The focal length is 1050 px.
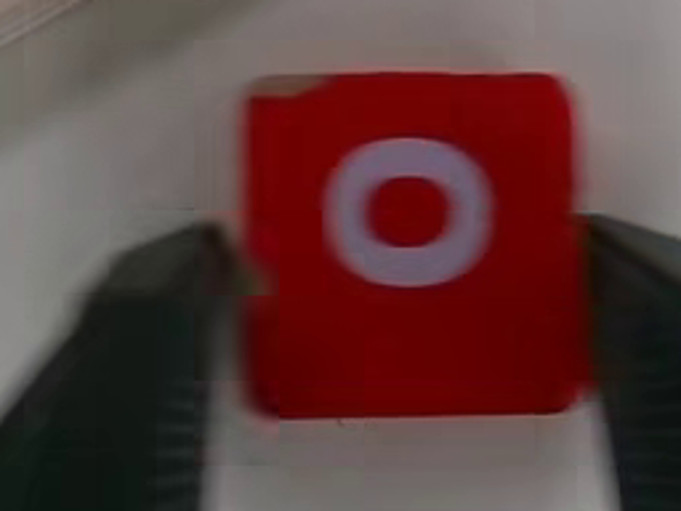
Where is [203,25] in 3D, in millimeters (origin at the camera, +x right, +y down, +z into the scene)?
(-14, -24, 108)

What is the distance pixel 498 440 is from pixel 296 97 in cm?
4.0

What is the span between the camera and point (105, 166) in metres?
0.108

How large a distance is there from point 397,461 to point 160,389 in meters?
0.037

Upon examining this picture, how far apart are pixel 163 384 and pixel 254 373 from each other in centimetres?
2.2

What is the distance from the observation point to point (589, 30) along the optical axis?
0.108m

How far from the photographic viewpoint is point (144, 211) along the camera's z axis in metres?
0.108

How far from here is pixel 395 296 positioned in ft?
0.313

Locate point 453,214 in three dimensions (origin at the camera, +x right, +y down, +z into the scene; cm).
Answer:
(1.0, -0.4, 9.5)

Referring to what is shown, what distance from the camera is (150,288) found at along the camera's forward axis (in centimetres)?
8.5

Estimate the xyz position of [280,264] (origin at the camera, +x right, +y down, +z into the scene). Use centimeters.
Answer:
(-0.5, 0.1, 9.6)

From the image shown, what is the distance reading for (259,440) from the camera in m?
0.107

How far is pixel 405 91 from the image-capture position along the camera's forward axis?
0.311 ft

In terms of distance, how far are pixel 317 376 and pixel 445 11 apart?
0.040 meters

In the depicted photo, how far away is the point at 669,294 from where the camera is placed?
0.081m

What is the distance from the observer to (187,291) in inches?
3.38

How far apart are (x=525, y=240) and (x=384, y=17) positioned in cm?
3.0
